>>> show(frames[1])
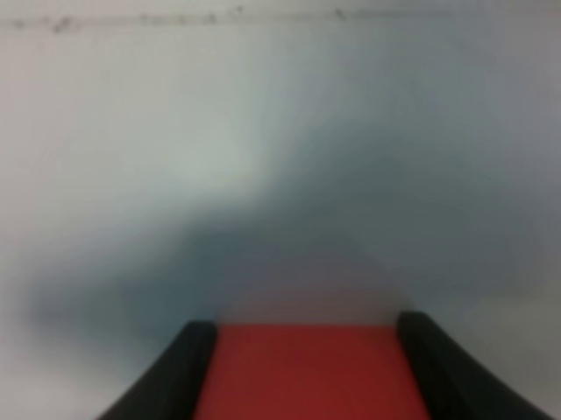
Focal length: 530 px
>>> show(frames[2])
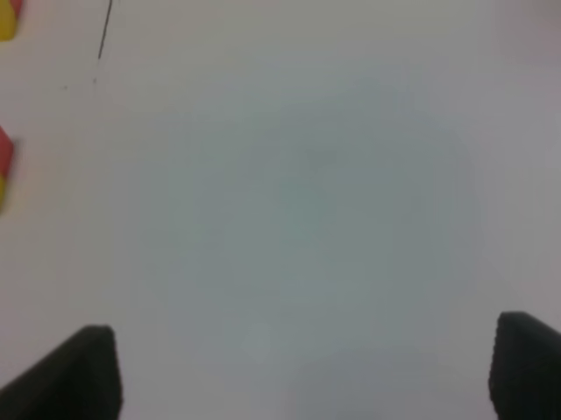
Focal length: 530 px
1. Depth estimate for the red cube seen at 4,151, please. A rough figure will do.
The camera is 462 millimeters from the red cube seen at 4,151.
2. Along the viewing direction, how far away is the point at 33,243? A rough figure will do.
It's roughly 414 millimeters from the lens.
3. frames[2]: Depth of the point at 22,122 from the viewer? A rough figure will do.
Around 493 millimeters.
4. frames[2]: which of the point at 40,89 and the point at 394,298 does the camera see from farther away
I'd go with the point at 40,89.
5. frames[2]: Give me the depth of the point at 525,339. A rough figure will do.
Around 104 millimeters.
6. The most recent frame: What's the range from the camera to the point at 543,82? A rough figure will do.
Roughly 491 millimeters from the viewpoint.
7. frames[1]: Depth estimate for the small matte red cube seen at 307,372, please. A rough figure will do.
103 millimeters.
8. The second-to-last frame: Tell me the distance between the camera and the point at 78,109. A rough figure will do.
It's 108 millimeters away.
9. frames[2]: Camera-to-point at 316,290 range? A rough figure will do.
Depth: 379 millimeters.
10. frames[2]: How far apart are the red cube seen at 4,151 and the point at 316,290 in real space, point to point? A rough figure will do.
Roughly 296 millimeters in a straight line.
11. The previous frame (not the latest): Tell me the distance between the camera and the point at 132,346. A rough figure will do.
Roughly 120 millimeters from the viewpoint.
